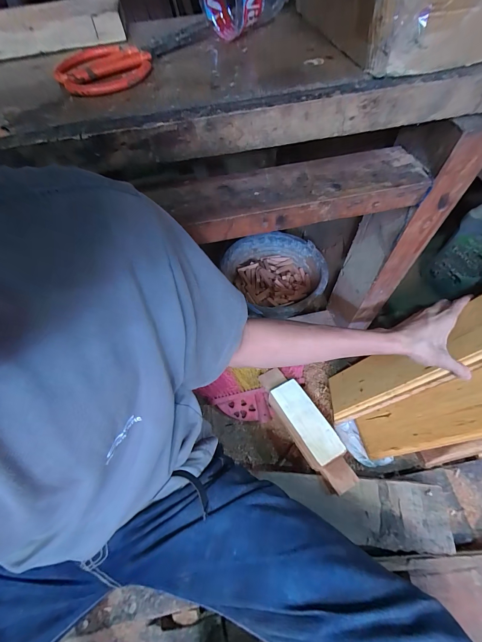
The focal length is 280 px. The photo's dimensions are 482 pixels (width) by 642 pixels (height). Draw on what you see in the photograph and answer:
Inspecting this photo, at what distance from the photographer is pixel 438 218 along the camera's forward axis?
0.376 m

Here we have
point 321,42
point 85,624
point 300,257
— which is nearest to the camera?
point 321,42

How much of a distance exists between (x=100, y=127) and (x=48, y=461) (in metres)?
0.276

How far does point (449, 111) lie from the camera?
0.281 metres

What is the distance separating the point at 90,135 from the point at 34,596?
21.98 inches

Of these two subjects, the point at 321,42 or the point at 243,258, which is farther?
the point at 243,258

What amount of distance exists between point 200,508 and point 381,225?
48.2 centimetres

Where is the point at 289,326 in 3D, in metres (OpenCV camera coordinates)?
(0.073, 0.008, 0.427)

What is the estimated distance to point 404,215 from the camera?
1.226 feet

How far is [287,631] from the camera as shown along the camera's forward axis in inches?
13.02

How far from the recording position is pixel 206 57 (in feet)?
1.102

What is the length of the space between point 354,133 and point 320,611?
20.58 inches

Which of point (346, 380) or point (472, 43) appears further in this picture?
point (346, 380)

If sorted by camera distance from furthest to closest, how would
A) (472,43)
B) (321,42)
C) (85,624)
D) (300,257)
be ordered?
(300,257)
(85,624)
(321,42)
(472,43)

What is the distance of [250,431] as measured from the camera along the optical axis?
0.630 meters

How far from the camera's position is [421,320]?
0.442 meters

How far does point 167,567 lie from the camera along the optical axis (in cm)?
38.4

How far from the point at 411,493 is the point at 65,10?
35.08 inches

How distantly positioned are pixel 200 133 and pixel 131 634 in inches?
28.72

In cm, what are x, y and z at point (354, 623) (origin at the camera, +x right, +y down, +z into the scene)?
(12.5, 33.1, 31.1)

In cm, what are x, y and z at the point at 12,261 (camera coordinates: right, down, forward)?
(-11.0, -2.9, 13.7)

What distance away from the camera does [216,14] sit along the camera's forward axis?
353 mm

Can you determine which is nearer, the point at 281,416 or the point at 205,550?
the point at 205,550
